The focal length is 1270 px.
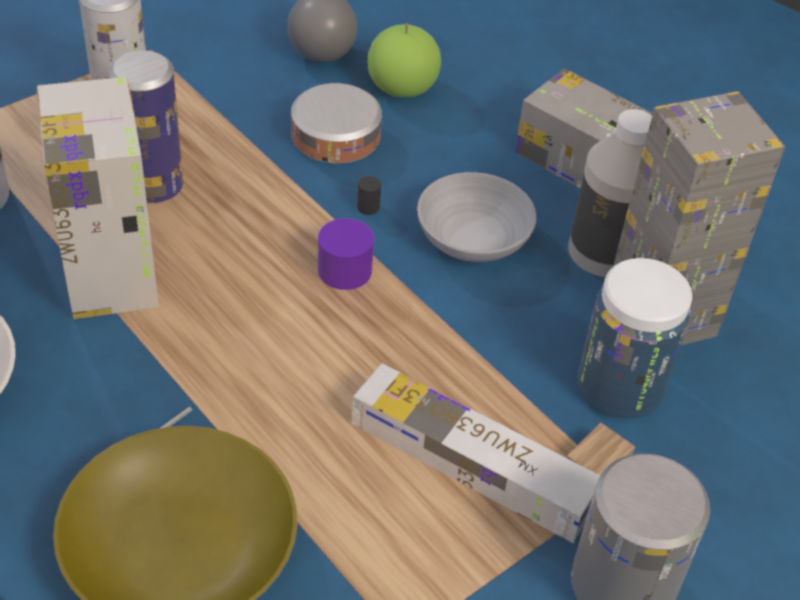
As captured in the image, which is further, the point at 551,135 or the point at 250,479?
the point at 551,135

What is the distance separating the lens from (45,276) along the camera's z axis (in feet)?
3.52

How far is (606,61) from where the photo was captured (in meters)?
1.33

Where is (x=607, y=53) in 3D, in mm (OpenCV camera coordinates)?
(219, -260, 1339)

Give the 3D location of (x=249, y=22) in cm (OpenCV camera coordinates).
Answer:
(-15.9, -29.2, 134.0)

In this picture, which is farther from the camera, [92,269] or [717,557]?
[92,269]

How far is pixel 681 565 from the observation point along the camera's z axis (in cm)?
82.2

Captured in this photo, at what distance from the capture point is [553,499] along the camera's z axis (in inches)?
35.55

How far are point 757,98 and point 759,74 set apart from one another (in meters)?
0.04

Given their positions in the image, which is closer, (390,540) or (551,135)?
(390,540)

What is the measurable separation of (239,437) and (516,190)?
0.36 metres

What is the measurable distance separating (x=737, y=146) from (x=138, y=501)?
502 millimetres

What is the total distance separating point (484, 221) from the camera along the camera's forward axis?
3.754 ft

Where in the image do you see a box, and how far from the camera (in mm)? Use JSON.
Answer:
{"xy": [98, 195], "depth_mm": 952}

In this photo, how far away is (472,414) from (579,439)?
9.5 cm

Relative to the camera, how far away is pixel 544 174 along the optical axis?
3.936 ft

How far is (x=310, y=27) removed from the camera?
1249mm

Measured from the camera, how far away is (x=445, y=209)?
3.759 ft
